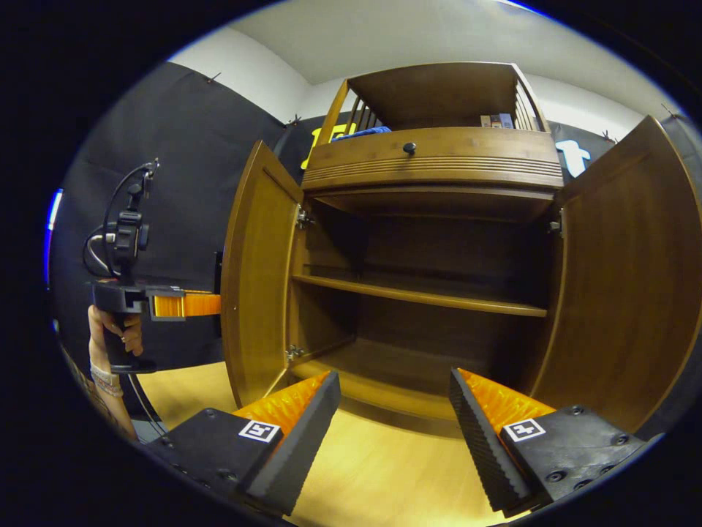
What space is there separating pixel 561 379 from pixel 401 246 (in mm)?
676

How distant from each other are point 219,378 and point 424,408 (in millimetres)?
676

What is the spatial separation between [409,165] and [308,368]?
0.604 meters

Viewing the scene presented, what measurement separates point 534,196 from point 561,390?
0.354 m

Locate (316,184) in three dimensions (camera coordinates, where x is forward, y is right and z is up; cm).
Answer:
(52.4, -8.8, 21.1)

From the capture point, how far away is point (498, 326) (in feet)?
2.035

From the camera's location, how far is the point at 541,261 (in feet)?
1.171

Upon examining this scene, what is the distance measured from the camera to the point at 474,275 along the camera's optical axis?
2.178ft

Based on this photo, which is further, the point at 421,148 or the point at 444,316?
the point at 444,316

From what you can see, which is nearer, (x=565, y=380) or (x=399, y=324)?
(x=565, y=380)

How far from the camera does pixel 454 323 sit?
699 millimetres

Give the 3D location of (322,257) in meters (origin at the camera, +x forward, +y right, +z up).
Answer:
(0.645, -0.080, 0.019)

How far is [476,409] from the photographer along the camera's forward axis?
3.09 inches

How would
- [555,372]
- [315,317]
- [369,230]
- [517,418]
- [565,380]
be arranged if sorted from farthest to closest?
[369,230], [315,317], [555,372], [565,380], [517,418]

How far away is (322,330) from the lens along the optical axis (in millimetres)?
680

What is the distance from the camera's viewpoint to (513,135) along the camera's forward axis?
0.992 feet

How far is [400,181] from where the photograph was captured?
42.2 centimetres
